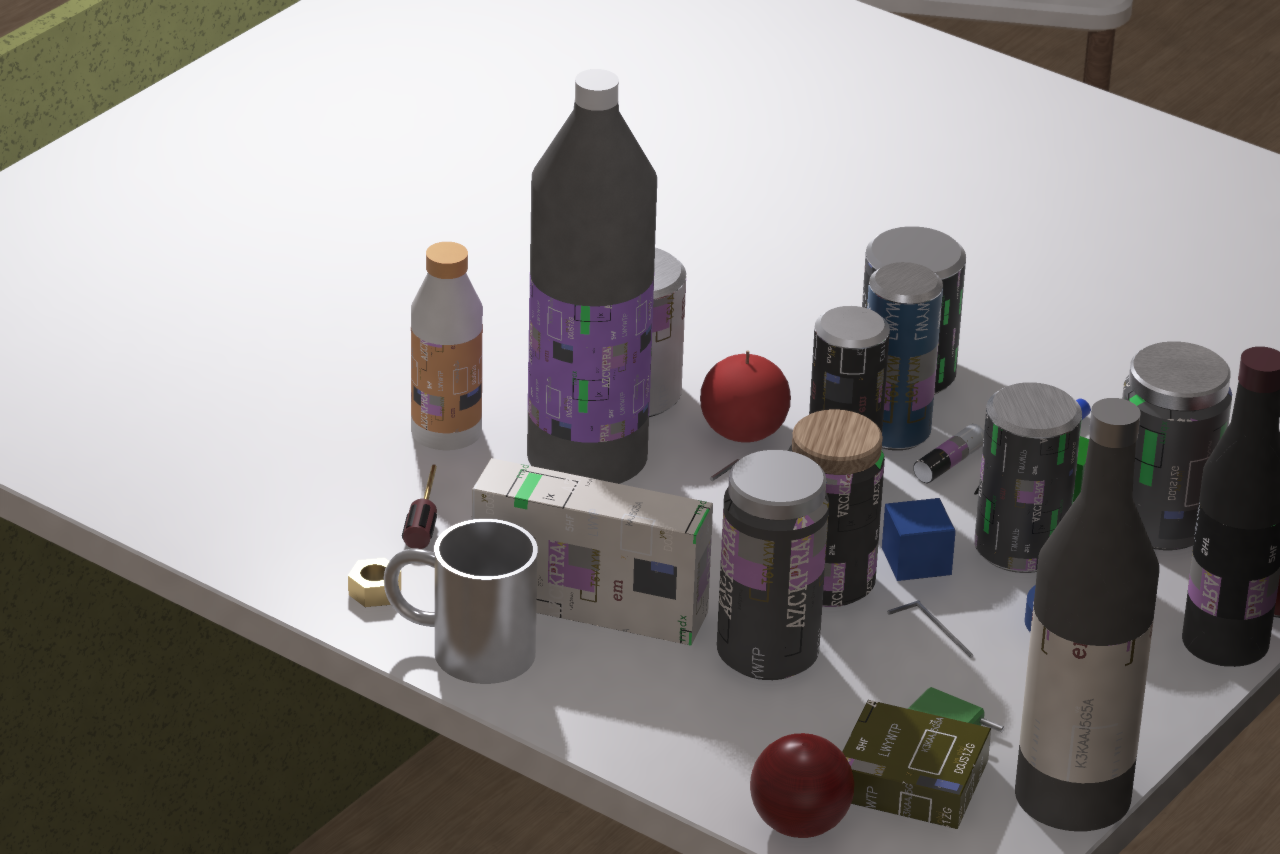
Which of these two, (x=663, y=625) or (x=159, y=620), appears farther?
(x=159, y=620)

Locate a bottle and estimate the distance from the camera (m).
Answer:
[446,352], 2.948 m

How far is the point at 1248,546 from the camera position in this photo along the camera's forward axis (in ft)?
9.03

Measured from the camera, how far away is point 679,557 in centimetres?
277.1

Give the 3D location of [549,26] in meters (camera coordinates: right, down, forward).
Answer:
(-0.077, -0.343, 3.529)

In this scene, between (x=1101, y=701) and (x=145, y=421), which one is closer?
(x=1101, y=701)

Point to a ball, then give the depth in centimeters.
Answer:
(802, 785), 260.3 centimeters

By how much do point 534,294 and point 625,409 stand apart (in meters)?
0.11

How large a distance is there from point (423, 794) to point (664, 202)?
1.02 metres

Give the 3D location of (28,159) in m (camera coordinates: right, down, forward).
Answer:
(-0.492, -0.215, 3.320)

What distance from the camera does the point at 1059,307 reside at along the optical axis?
3.18 m

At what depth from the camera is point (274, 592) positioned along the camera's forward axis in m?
2.85

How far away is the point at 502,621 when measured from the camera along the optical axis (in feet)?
9.00

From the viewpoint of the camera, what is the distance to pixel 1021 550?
2875 mm

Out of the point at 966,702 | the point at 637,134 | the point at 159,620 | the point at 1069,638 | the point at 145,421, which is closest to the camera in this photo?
the point at 1069,638

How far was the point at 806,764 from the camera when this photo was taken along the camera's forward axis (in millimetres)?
2607

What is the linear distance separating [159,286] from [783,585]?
67.3 centimetres

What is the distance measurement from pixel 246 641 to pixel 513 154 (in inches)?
27.71

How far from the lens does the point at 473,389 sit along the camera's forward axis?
297.7 cm
